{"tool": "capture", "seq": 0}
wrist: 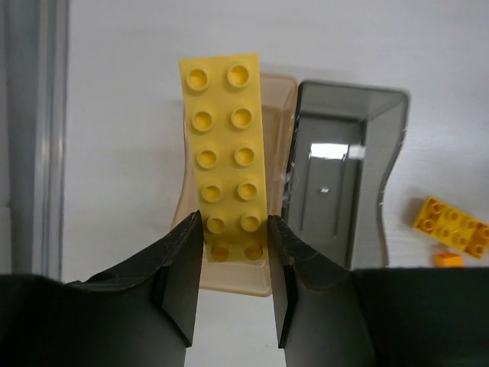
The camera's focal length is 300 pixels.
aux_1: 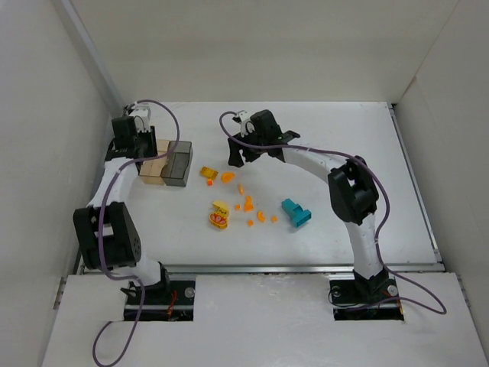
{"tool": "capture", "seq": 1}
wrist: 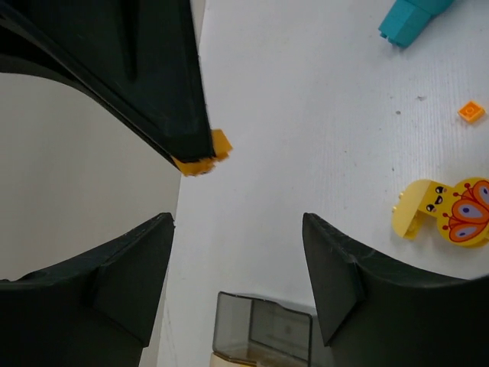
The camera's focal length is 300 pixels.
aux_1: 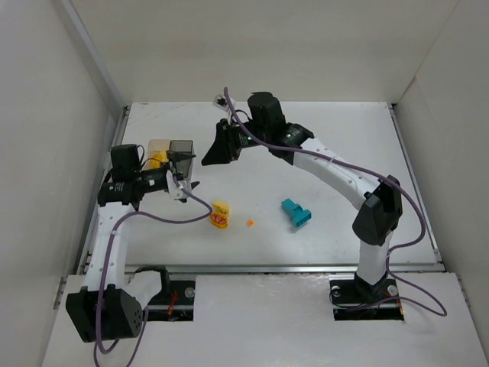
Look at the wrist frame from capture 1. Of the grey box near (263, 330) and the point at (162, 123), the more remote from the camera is the grey box near (263, 330).
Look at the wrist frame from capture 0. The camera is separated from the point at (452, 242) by 26 cm.
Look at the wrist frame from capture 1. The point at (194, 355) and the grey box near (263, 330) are 18 cm apart.
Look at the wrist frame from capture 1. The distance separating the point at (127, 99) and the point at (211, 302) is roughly 49 cm.
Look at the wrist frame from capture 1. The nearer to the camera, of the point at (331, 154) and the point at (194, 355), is the point at (331, 154).
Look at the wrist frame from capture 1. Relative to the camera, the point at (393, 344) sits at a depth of 6 cm.
